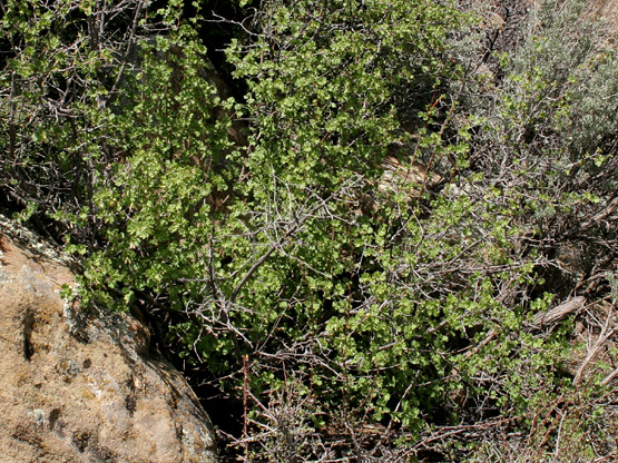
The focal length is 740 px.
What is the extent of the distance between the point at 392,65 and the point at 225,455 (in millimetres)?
2844

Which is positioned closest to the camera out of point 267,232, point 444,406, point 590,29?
point 267,232

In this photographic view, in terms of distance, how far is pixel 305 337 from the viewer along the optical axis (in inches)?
144

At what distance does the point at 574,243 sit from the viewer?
5.51 meters

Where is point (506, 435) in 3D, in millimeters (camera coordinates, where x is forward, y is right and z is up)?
(3898, 984, -1026)

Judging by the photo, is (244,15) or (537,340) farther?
(244,15)

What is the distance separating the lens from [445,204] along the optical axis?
151 inches

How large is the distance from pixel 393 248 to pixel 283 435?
3.61 feet

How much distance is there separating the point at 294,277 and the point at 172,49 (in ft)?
6.78

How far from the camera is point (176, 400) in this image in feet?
10.5

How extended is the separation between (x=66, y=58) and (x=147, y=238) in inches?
35.6

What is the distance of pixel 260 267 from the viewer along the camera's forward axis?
11.7ft

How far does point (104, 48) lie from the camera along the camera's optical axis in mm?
3630

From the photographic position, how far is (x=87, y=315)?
3.00 metres

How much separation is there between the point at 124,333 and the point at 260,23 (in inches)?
105

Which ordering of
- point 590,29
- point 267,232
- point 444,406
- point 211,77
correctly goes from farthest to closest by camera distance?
point 590,29 > point 211,77 > point 444,406 > point 267,232

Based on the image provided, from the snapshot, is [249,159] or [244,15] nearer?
[249,159]

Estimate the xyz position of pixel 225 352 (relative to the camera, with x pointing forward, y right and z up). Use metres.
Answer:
(3.53, -0.40, -0.57)

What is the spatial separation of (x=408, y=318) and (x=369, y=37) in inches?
76.7

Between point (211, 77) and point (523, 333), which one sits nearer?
point (523, 333)

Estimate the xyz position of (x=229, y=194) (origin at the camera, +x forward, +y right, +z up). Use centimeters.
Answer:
(452, -48, 23)

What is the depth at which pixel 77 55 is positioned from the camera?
3298 mm

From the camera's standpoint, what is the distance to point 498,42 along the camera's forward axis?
652 cm
